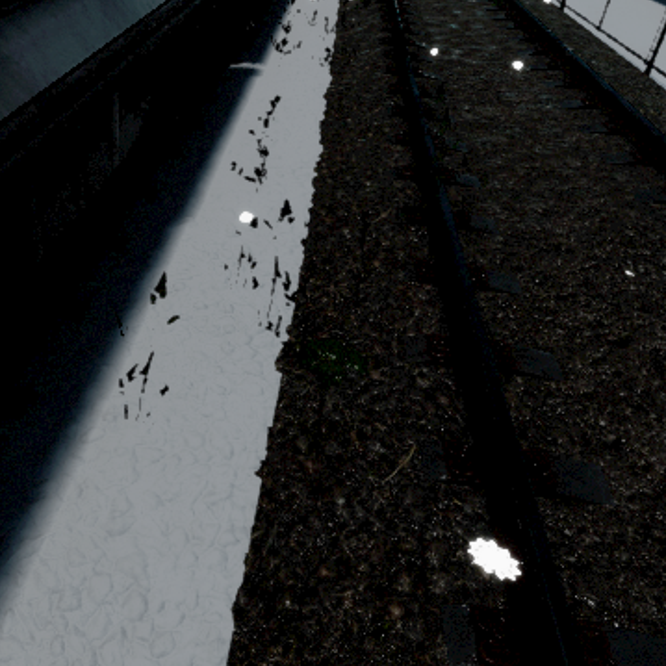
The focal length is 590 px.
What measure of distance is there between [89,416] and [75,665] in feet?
3.36

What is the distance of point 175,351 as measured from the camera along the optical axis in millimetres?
3088

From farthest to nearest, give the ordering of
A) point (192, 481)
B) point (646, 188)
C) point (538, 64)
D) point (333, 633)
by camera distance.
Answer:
point (538, 64) → point (646, 188) → point (192, 481) → point (333, 633)

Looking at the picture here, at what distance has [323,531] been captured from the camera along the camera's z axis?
2515 mm

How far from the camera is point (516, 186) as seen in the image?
16.6 feet

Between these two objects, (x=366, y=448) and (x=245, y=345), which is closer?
(x=366, y=448)

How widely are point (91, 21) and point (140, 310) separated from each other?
1.52m

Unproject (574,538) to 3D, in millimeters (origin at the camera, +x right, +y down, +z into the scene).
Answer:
(926, 793, 2598)

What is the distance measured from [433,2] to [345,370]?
1016 cm

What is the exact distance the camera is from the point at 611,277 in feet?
13.5

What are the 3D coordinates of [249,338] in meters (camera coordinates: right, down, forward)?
(-0.48, 0.02, 3.31)

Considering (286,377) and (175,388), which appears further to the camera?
(286,377)

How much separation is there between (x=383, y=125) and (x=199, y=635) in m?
4.89

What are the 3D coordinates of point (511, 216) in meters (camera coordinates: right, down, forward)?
(1.32, -0.90, 4.64)

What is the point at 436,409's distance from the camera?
3014 millimetres

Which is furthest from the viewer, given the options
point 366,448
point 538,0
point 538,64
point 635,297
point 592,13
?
point 592,13

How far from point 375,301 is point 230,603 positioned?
192cm

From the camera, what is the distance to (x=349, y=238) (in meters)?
4.22

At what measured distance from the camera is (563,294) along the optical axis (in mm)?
3919

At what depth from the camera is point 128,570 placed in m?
2.23

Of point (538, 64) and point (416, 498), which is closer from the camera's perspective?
point (416, 498)

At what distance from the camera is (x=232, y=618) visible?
225 centimetres

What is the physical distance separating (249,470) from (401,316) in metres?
1.33
